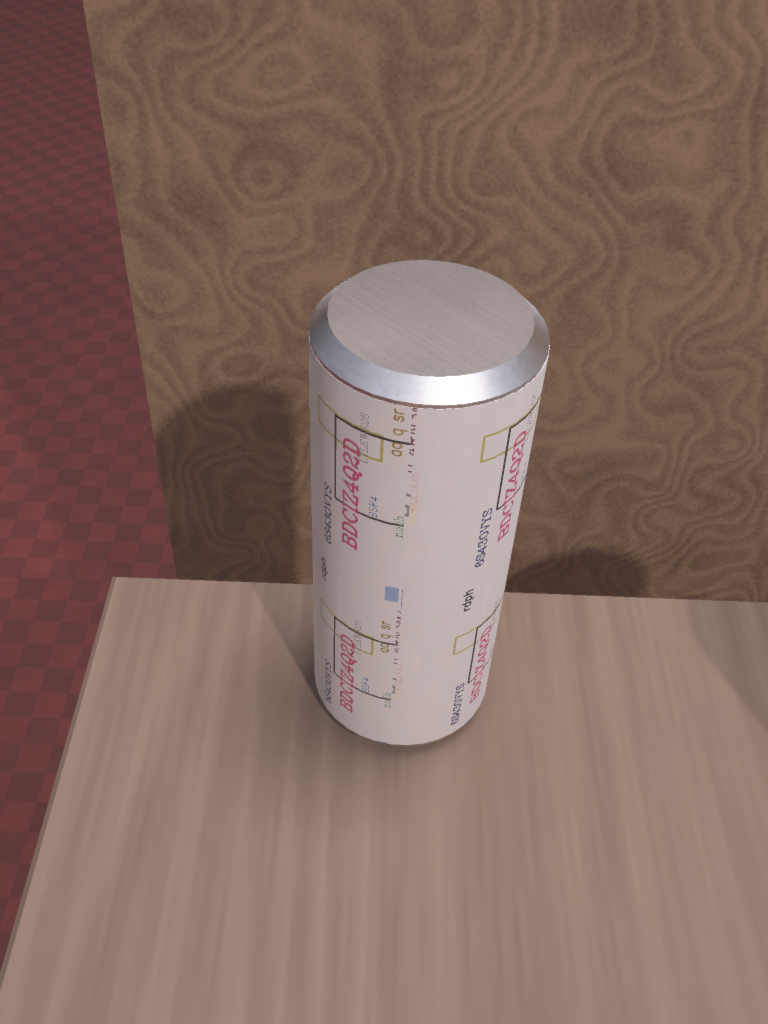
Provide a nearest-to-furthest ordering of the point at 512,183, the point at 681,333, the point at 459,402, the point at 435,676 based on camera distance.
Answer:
1. the point at 459,402
2. the point at 435,676
3. the point at 512,183
4. the point at 681,333

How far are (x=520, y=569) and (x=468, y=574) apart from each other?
0.849 feet

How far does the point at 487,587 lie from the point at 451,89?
0.582ft

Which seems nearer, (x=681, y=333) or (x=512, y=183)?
(x=512, y=183)

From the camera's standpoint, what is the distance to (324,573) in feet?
0.837

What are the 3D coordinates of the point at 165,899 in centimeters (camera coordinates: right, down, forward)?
(-5.7, 10.1, 25.8)

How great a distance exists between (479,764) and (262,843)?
0.066 metres

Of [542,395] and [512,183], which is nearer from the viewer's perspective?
[512,183]

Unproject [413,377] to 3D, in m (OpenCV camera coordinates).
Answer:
(0.006, -0.027, 0.200)

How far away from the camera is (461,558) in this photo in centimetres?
23.5

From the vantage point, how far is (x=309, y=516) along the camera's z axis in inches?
18.56

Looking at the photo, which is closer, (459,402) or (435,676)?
(459,402)

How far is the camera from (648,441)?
43.5 cm

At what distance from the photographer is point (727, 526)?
18.54 inches

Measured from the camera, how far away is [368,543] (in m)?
0.233

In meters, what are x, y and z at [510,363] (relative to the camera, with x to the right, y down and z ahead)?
(0.026, -0.031, 0.205)

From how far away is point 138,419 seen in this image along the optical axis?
139.0cm

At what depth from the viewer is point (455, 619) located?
0.824 ft

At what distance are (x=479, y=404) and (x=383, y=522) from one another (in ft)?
0.128

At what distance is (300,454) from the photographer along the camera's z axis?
44.4cm

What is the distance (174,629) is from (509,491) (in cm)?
13.9

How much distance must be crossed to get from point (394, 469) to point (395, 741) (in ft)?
0.344

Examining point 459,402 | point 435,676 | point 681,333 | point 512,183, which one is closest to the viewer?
point 459,402
